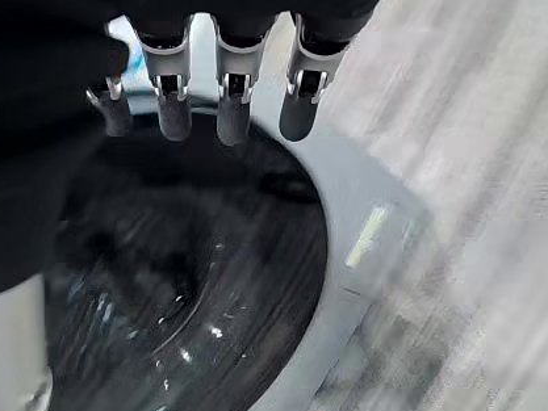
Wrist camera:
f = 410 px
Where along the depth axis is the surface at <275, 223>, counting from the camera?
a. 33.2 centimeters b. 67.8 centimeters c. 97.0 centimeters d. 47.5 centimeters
d

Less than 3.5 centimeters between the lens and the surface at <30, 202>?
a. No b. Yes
a

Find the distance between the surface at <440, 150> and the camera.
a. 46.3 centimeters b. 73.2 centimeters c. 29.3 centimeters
b

